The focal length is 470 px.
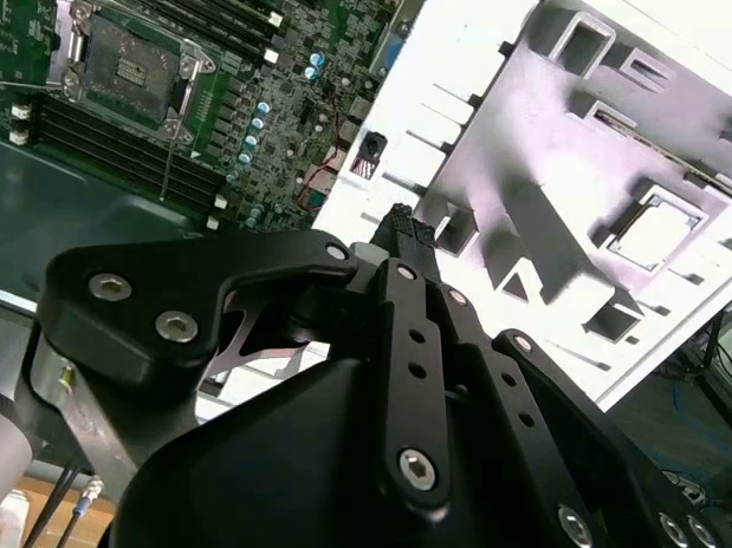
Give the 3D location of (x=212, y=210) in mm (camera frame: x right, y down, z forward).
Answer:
(-119, -49, 364)

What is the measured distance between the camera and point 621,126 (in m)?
0.32

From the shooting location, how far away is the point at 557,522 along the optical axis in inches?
2.52

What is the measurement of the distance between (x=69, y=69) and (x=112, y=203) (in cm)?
9.5

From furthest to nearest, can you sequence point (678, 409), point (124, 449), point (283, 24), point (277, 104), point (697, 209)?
point (678, 409) > point (697, 209) > point (277, 104) > point (283, 24) > point (124, 449)

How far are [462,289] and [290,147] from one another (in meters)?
0.20

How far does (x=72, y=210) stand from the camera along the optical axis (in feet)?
1.06

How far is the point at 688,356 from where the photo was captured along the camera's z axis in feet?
3.85

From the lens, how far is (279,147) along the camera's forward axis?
0.34m

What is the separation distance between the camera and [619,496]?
84mm

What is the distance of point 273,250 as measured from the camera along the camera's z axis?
0.339 feet

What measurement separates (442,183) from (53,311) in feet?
1.08

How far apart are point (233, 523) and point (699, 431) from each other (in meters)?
2.14

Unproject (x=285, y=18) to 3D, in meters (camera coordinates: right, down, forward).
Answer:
(-0.052, -0.165, 0.299)

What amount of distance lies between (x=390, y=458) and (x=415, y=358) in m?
0.03

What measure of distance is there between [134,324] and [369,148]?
14.0cm

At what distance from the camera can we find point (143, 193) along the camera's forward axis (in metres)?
0.37

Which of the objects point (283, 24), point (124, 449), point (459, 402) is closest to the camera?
point (124, 449)

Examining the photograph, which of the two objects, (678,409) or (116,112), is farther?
(678,409)

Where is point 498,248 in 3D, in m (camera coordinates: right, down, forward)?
(0.111, -0.021, 0.394)

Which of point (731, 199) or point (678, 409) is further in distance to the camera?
point (678, 409)

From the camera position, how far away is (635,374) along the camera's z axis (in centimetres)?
47.7

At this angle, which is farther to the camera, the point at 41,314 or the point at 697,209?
the point at 697,209
